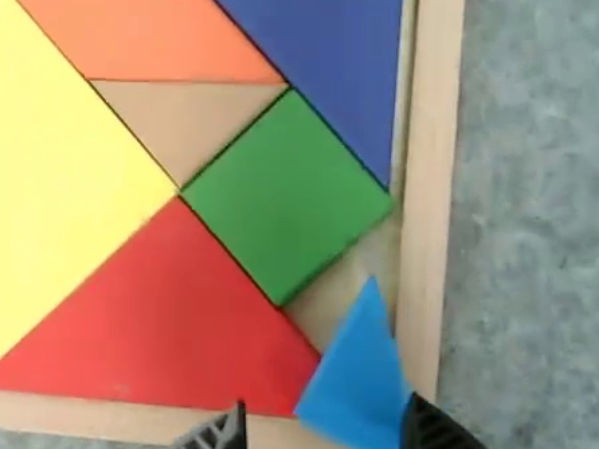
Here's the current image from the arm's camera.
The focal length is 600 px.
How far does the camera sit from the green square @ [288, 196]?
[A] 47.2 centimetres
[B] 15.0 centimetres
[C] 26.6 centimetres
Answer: [B] 15.0 centimetres
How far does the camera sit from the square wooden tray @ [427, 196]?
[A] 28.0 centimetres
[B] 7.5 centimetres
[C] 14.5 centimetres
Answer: [C] 14.5 centimetres
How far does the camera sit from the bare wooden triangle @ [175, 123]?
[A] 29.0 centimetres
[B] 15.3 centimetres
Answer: [B] 15.3 centimetres
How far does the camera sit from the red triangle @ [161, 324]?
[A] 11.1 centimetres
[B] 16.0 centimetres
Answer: [B] 16.0 centimetres
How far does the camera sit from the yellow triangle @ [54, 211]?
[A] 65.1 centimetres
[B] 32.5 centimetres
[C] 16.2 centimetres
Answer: [C] 16.2 centimetres
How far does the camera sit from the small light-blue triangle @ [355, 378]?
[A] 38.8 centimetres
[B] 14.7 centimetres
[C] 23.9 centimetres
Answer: [B] 14.7 centimetres
